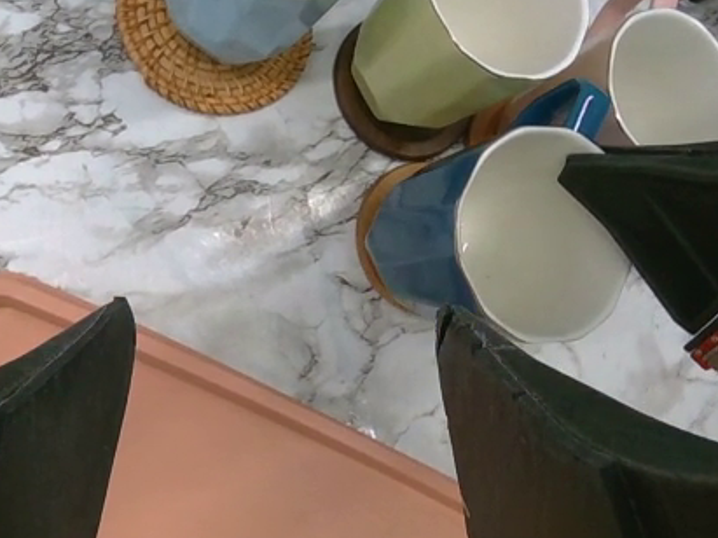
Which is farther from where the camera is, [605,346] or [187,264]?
[605,346]

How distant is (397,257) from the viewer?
31.2 cm

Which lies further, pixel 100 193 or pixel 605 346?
pixel 605 346

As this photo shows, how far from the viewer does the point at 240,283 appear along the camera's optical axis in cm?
36.0

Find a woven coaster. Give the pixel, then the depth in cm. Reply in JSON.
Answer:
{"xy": [179, 63], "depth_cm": 35.0}

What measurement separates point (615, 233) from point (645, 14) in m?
0.124

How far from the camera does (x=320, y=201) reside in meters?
0.382

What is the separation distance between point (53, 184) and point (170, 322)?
0.090m

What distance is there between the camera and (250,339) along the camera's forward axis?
359mm

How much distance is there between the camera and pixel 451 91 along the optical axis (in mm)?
320

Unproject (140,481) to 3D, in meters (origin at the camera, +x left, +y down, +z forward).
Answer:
(0.103, 0.100, 0.319)

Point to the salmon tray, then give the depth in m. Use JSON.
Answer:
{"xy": [259, 510], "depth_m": 0.340}

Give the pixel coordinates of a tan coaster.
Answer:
[378,203]

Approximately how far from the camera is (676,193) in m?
0.247

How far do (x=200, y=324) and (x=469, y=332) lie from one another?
244mm

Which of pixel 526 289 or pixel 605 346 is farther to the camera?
pixel 605 346

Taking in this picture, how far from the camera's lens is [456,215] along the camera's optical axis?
25.2 cm

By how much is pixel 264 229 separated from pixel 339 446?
0.119 m

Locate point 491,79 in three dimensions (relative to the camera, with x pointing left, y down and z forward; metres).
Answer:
(-0.057, -0.082, 0.297)

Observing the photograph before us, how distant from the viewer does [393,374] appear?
1.279 feet
